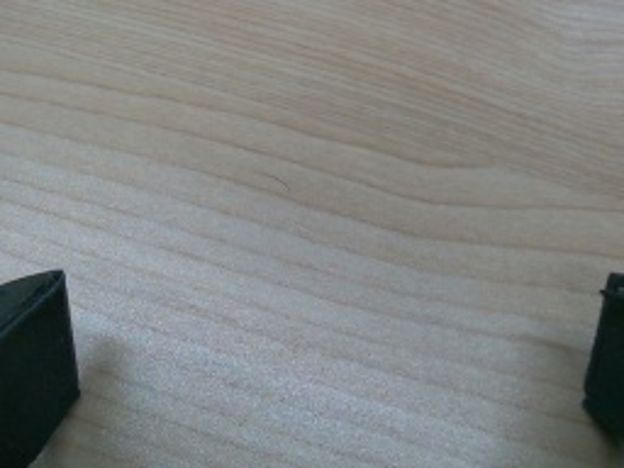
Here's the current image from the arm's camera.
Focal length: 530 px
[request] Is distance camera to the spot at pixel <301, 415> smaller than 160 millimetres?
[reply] yes
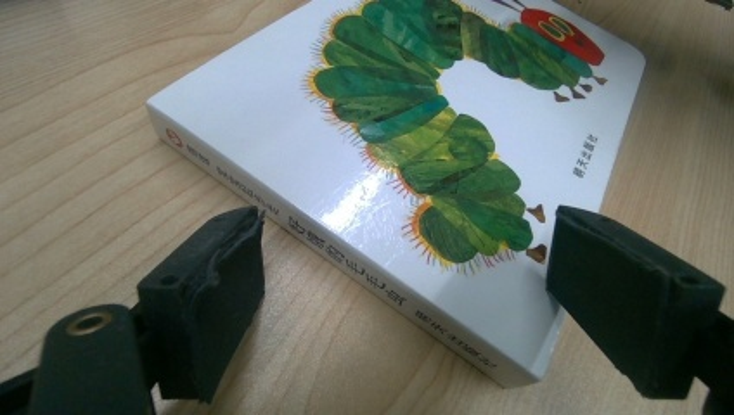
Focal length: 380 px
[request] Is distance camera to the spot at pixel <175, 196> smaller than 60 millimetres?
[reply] no
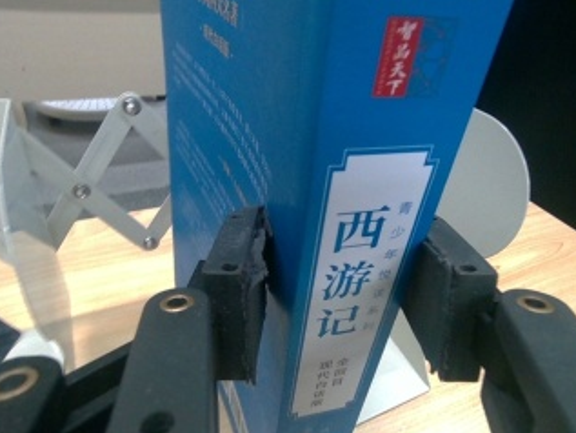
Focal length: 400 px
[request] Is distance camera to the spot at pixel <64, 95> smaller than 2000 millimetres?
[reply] yes
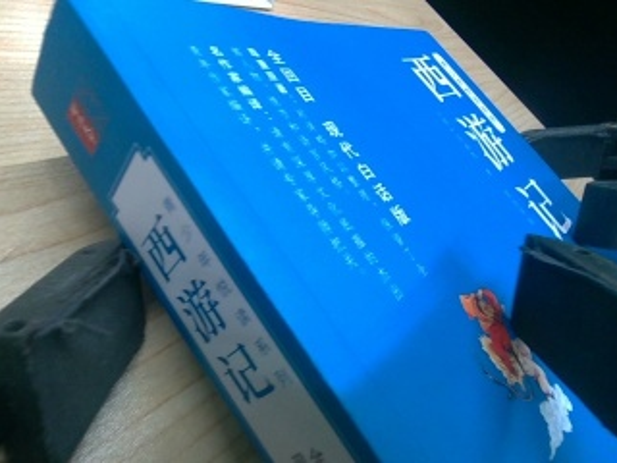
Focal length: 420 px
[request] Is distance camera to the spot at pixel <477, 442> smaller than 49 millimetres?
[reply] no
